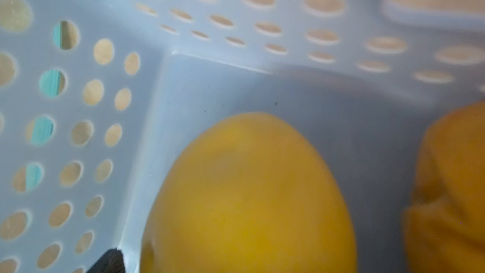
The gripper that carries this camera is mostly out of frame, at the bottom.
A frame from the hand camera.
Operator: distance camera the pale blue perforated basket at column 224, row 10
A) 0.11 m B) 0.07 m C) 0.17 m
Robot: B
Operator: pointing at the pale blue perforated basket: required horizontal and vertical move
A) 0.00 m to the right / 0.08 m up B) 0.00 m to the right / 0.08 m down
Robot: A
